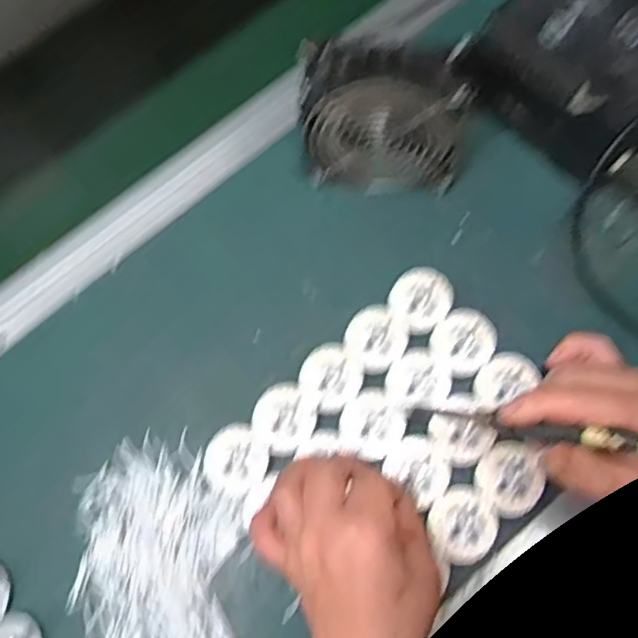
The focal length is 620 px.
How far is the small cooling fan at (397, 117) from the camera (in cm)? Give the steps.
Opposite edges: (298, 99), (473, 99)
Physical size ≈ 13.2 cm
Size in pixels = 473 - 298 = 175 px
Distance from the camera = focal length × physical size / size in pixels = 620 × 13.2 / 175 = 46.8 cm
